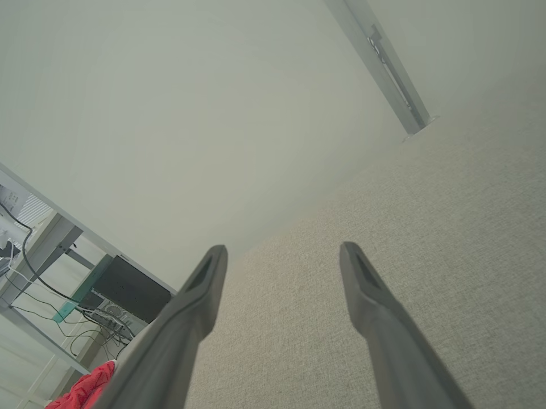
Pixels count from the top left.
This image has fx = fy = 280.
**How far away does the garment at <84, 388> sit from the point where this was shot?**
approximately 507mm

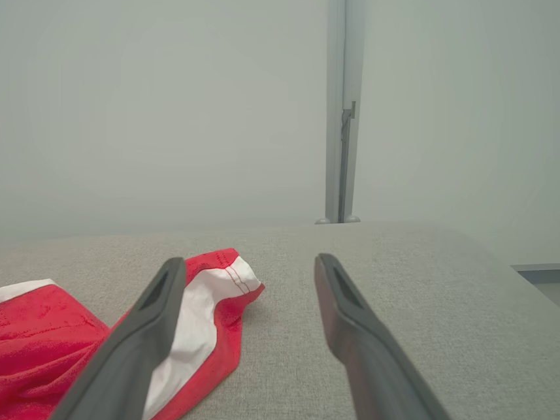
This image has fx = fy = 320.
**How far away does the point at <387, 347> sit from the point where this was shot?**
approximately 73mm

